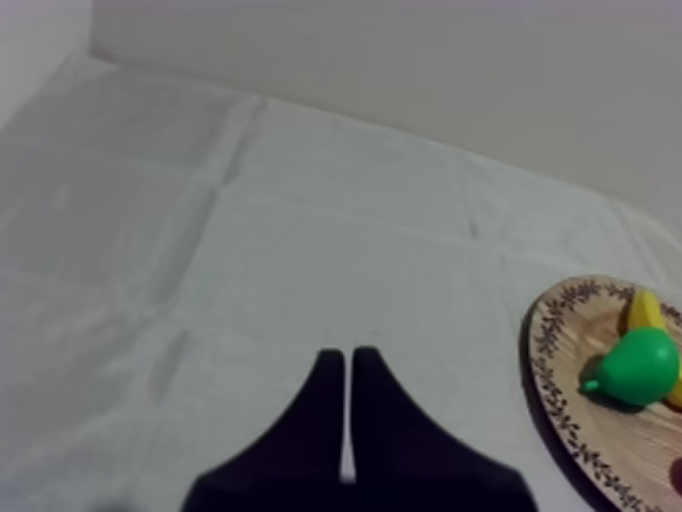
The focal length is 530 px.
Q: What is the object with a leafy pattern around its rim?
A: A decorated plate
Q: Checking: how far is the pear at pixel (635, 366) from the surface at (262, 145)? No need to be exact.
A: Roughly 432 mm
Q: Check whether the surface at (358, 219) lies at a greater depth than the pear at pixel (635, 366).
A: Yes
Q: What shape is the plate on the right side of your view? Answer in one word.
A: Round
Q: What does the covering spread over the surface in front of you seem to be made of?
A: It seems to be made of pale, creased fabric.
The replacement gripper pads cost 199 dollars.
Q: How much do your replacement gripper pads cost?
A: 199 dollars
